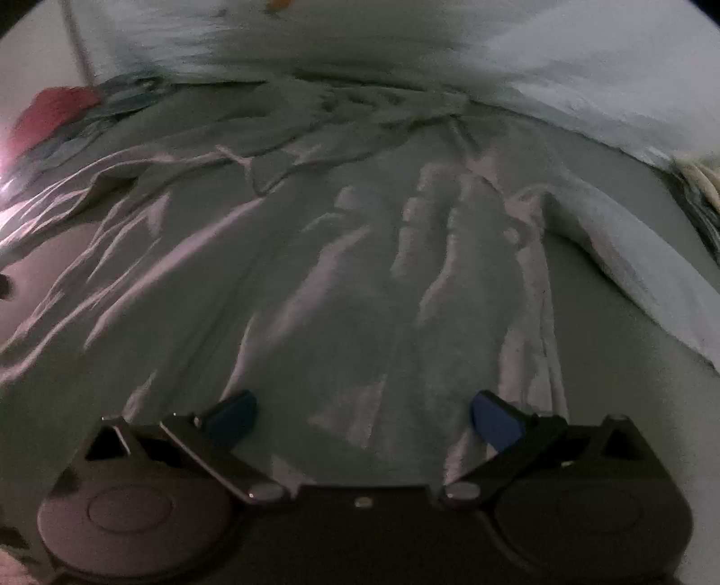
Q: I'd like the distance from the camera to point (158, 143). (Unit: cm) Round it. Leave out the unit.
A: 30
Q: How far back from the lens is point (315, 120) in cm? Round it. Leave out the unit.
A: 33
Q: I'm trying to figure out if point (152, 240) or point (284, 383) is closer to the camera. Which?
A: point (284, 383)
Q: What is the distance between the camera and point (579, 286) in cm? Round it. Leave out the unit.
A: 20
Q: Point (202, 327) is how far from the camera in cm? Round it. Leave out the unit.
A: 18
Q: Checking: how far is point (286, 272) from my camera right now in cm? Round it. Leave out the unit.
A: 21
